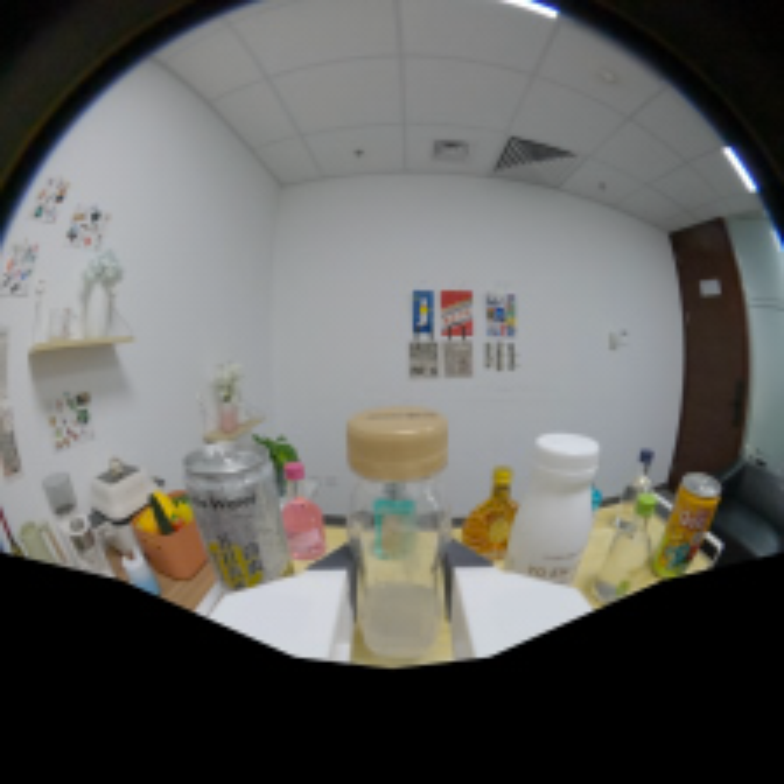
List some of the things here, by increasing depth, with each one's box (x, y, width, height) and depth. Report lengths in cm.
- white plastic bottle: [504, 434, 94, 150]; 13.7 cm
- clear bottle with blue cap: [612, 448, 42, 80]; 24.8 cm
- amber liquid bottle: [462, 466, 56, 94]; 25.2 cm
- pink liquid bottle: [284, 462, 42, 98]; 25.8 cm
- orange pot: [133, 514, 73, 67]; 50.3 cm
- green plant: [214, 364, 28, 38]; 124.7 cm
- green plant: [252, 434, 46, 60]; 135.6 cm

